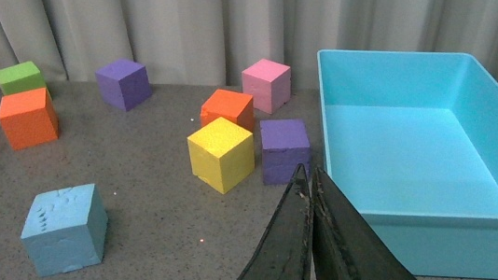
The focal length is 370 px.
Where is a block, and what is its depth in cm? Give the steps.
Pixel: (63, 234)
Edge pixels: (20, 239), (107, 222)
Size in pixels = sqrt((107 - 20)**2 + (239 - 222)**2) = 89 px
Physical size ~ 8.4 cm
Distance = focal length * physical size / size in pixels = 370 * 8.4 / 89 = 34.9 cm
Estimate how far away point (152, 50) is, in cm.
69.2
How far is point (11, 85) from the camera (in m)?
0.608
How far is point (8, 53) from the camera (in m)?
0.696
